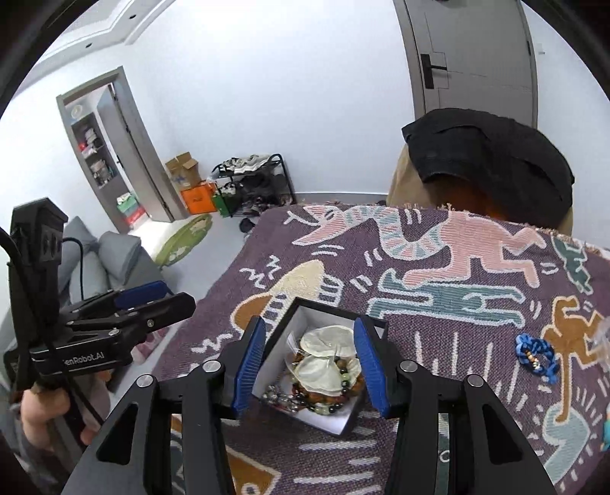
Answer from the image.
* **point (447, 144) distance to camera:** 41 centimeters.
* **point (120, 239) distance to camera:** 121 centimeters.
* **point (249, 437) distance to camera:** 20 centimeters.
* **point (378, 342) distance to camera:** 9 centimeters.
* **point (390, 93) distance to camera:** 111 centimeters.
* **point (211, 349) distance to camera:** 29 centimeters.
